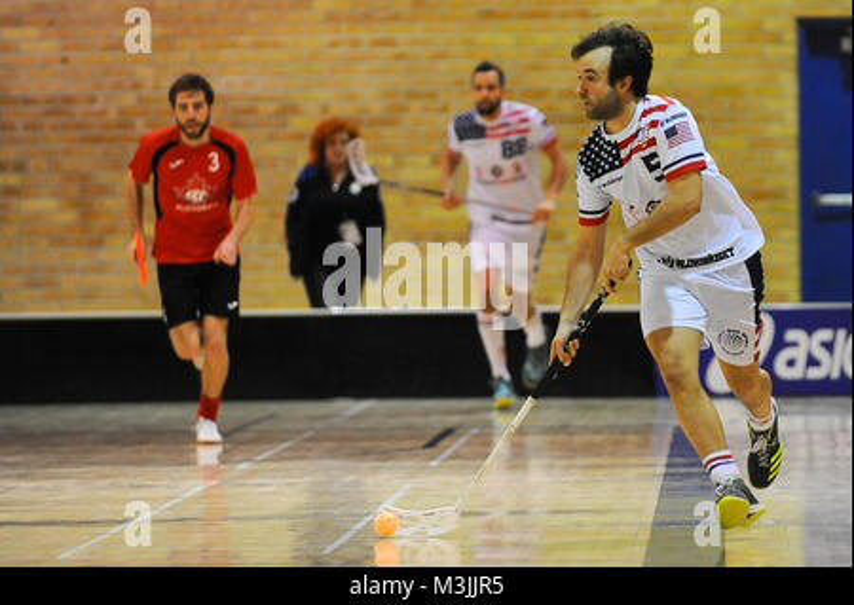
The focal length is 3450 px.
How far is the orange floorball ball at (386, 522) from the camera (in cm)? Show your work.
Edge pixels: (386, 510), (386, 538)
Physical size ~ 9.6 cm
Size in the image = 538 - 510 = 28 px
Depth = focal length * physical size / size in the image = 3450 * 9.6 / 28 = 1182.9 cm
